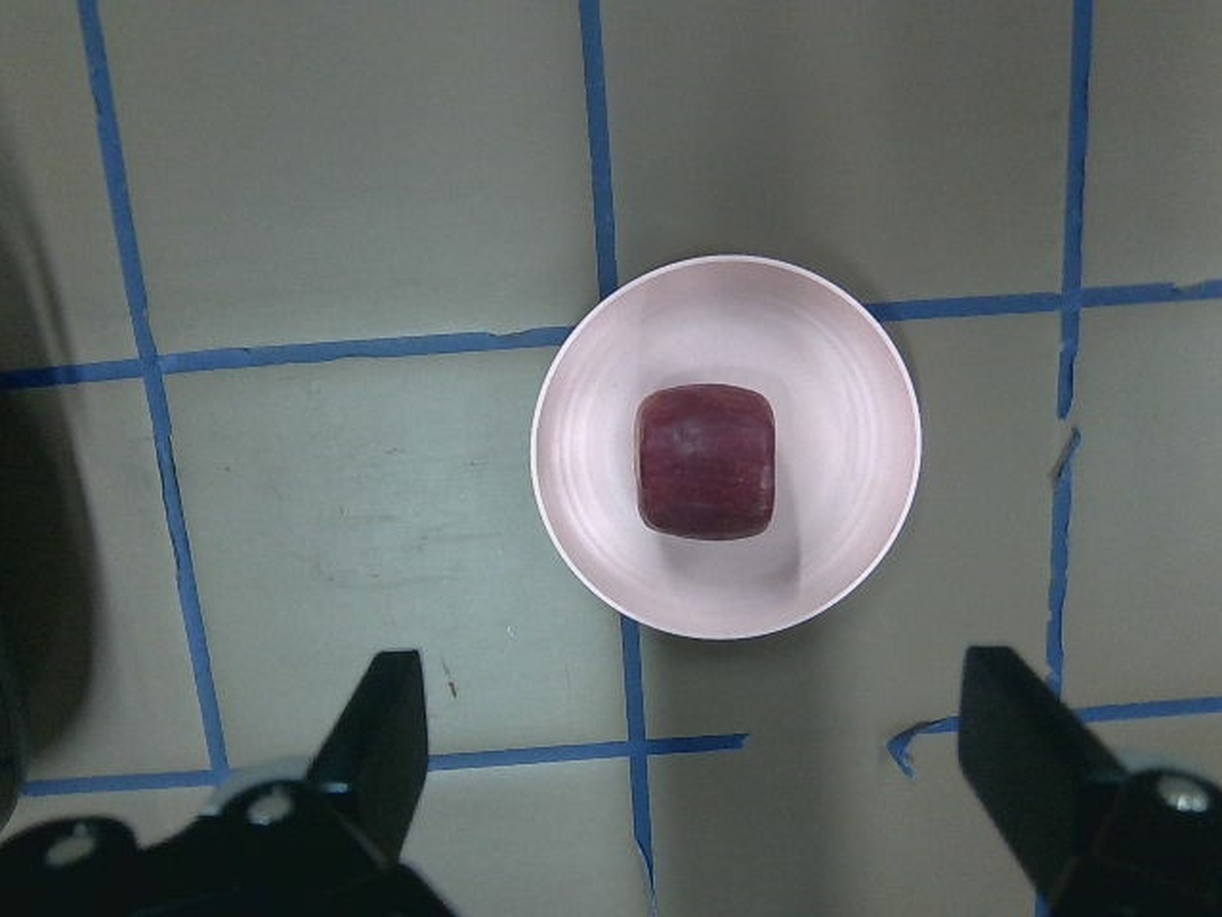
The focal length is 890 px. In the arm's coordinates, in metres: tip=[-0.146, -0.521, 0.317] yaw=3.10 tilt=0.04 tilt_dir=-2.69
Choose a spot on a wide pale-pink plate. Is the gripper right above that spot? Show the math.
Wide pale-pink plate: at (850, 461)
Where the gripper would land: (643, 440)
Error right in the picture ≈ 0.110 m
Error up in the picture ≈ -0.023 m
Picture right, in the arm's axes = (cos(yaw), sin(yaw)) = (cos(3.10), sin(3.10)) = (-0.999, 0.042)
Picture up, in the arm's axes = (-sin(yaw), cos(yaw)) = (-0.042, -0.999)
Move = error right · picture right + error up · picture up = 0.110 · (-0.999, 0.042) + (-0.023) · (-0.042, -0.999) = (-0.109, 0.028) m
New position = tip + move = (-0.146, -0.521) + (-0.109, 0.028) = (-0.255, -0.493) m
Length of the move = √((-0.109)² + 0.028²) = 0.113 m
Lined up (within 0.02 m)? 0.113 ≥ 0.02, so no
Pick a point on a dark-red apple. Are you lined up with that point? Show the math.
Dark-red apple: at (707, 461)
Where the gripper would land: (643, 440)
Error right in the picture ≈ 0.027 m
Error up in the picture ≈ -0.009 m
Picture right, in the arm's axes = (cos(yaw), sin(yaw)) = (cos(3.10), sin(3.10)) = (-0.999, 0.042)
Picture up, in the arm's axes = (-sin(yaw), cos(yaw)) = (-0.042, -0.999)
Move = error right · picture right + error up · picture up = 0.027 · (-0.999, 0.042) + (-0.009) · (-0.042, -0.999) = (-0.027, 0.010) m
New position = tip + move = (-0.146, -0.521) + (-0.027, 0.010) = (-0.173, -0.511) m
Length of the move = √((-0.027)² + 0.010²) = 0.029 m
Lined up (within 0.02 m)? 0.029 ≥ 0.02, so no
